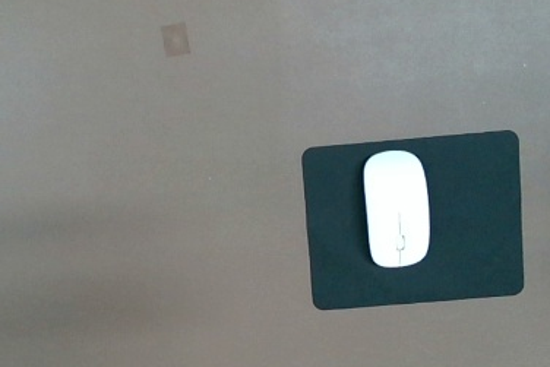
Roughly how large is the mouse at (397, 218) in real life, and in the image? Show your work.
Physical size ≈ 11.3 cm
Edges: (392, 150), (401, 267)
Apparent size = √((401 - 392)² + (267 - 150)²) = 117 px
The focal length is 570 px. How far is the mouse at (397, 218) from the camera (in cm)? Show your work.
Distance = focal length × physical size / apparent size = 570 × 11.3 / 117 = 55.1 cm
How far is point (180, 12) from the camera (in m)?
0.54
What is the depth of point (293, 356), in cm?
57.1
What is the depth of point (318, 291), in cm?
56.3
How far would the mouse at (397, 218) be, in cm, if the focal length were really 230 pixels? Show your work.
Distance = focal length × physical size / apparent size = 230 × 11.3 / 117 = 22.2 cm
